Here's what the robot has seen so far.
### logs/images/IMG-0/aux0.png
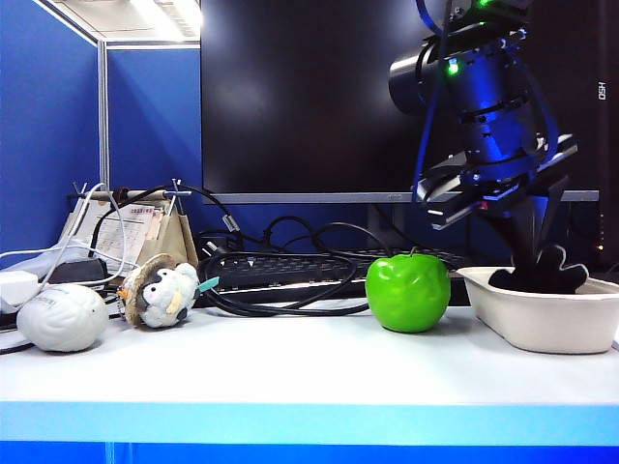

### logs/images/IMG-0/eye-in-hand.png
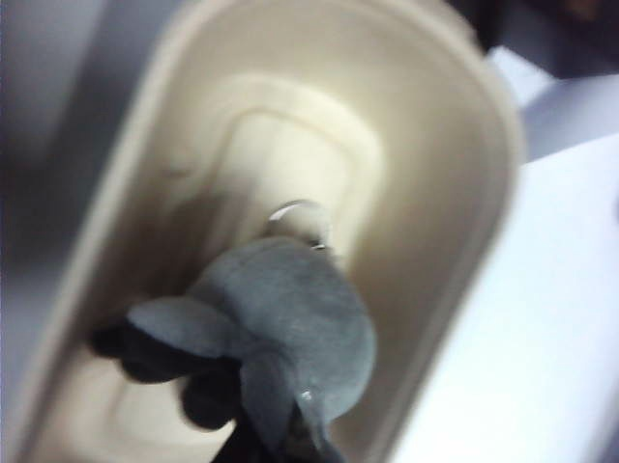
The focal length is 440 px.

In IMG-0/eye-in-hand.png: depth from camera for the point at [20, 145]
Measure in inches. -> 4.7 in
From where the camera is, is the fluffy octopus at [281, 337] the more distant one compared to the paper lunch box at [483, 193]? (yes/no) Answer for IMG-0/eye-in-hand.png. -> no
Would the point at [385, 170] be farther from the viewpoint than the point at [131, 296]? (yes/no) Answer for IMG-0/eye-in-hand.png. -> yes
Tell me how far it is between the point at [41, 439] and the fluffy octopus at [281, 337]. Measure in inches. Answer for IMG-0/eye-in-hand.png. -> 3.5 in
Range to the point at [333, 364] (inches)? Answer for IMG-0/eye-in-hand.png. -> 4.4 in
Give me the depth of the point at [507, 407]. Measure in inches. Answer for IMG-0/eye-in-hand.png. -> 9.7 in
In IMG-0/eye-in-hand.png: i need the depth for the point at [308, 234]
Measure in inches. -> 6.4 in
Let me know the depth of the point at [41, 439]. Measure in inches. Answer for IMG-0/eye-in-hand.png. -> 5.3 in
